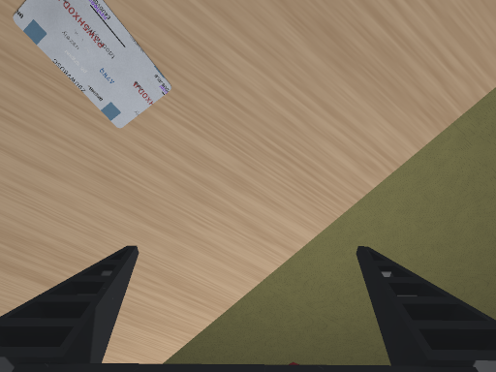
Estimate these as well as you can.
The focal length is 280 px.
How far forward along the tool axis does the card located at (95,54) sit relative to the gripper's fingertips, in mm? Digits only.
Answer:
112
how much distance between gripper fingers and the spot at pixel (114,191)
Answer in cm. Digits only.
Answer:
16.9
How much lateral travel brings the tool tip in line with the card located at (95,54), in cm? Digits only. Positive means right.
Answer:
-9.9
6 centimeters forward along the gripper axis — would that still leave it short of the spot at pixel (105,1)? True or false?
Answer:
true
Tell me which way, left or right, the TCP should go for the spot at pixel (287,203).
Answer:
right
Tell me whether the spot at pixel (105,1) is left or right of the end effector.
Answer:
left
